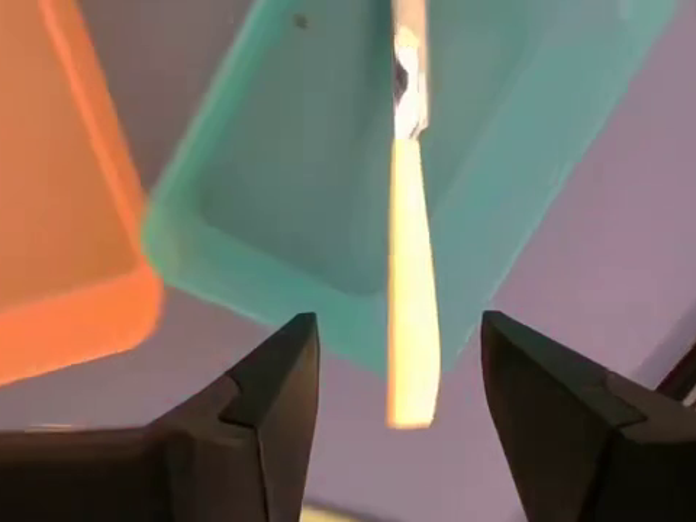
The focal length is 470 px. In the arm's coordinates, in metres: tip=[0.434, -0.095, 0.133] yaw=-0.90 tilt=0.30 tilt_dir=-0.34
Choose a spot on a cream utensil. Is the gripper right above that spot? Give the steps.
Cream utensil: pixel (409, 276)
Spot straight below the gripper: (299, 242)
Offset right in the image ≈ 0.029 m
Offset up in the image ≈ -0.001 m
Image right, in the arm's axes = (cos(yaw), sin(yaw)) = (cos(-0.90), sin(-0.90)) = (0.622, -0.783)
Image up, in the arm's axes = (-sin(yaw), cos(yaw)) = (0.783, 0.622)
Move = offset right × image right + offset up × image up = 0.029 × (0.622, -0.783) + (-0.001) × (0.783, 0.622) = (0.017, -0.023) m
Target = tip + move = (0.434, -0.095) + (0.017, -0.023) = (0.451, -0.118) m
Length of the move = √(0.017² + (-0.023)²) = 0.029 m
Lined up (within 0.02 m)? 0.029 ≥ 0.02, so no
